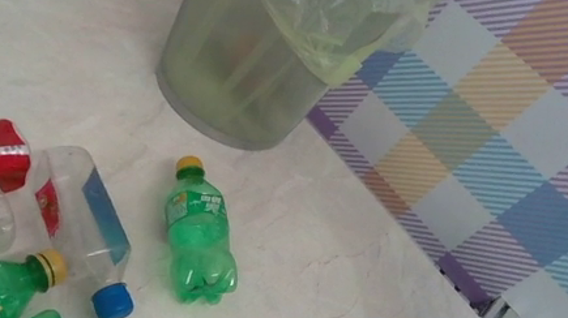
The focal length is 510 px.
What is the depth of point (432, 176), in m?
0.778
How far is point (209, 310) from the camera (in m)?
0.495
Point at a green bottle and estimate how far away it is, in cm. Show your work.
Pixel: (203, 269)
Opposite edges: (168, 233), (227, 227)
Size in pixels = sqrt((227 - 168)^2 + (233 - 227)^2) = 59 px
Actual size ≈ 5.7 cm
Distance from the camera = focal length * actual size / size in pixels = 510 * 5.7 / 59 = 49.3 cm
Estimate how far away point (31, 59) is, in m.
0.612
